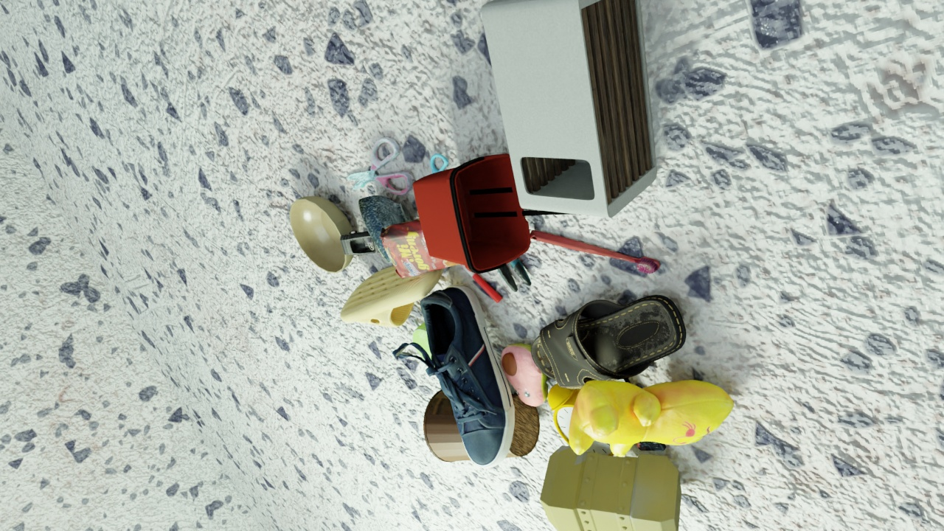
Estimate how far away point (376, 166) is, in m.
1.095
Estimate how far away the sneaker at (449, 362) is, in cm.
105.7
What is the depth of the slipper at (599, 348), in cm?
91.4
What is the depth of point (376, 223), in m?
1.060
